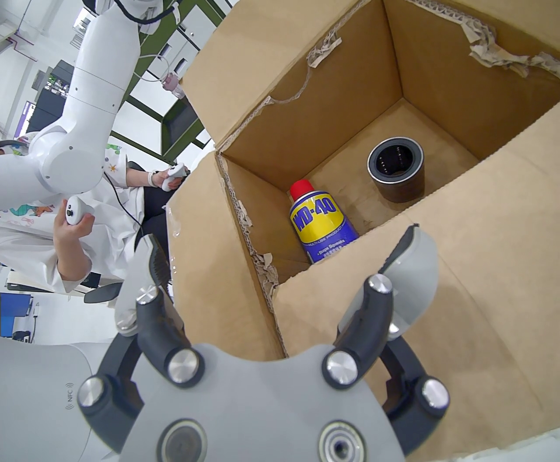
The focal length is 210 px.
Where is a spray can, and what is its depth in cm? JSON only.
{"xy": [323, 230], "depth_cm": 24.2}
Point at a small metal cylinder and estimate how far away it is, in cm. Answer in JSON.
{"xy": [395, 162], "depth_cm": 22.9}
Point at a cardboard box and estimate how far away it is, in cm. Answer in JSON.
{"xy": [296, 89], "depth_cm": 22.3}
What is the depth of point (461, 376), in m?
0.085
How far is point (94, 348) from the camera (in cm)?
37.3
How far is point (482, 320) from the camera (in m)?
0.085
